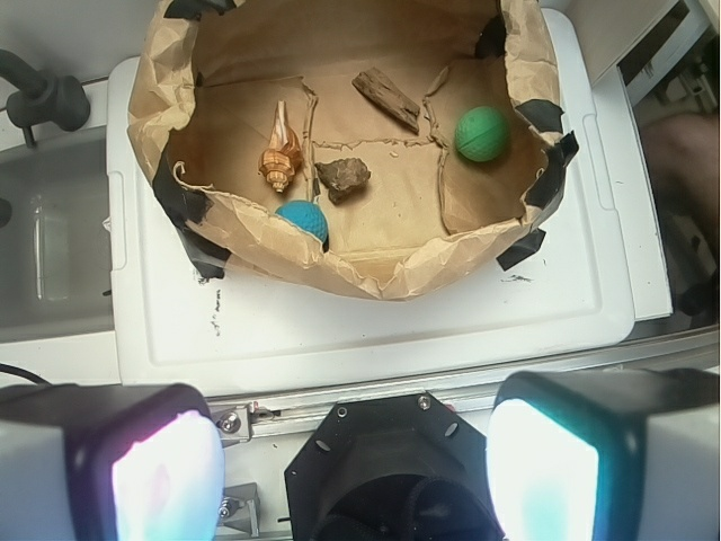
What's the camera's distance to pixel (563, 106)?
Answer:
around 11.7 inches
Give me the range from the camera to pixel (68, 61).
Answer:
around 11.8 inches
What's the camera depth reading for pixel (587, 80)?
Answer:
around 11.8 inches
Checking: how far is pixel (338, 129) from my camera right now?
Answer:
around 11.8 inches
Looking at this photo, what's the depth of pixel (250, 374)?
Answer:
around 11.1 inches
Estimate depth: pixel (676, 337).
Answer:
around 10.9 inches
What is the depth value of pixel (78, 68)?
Answer:
around 12.2 inches
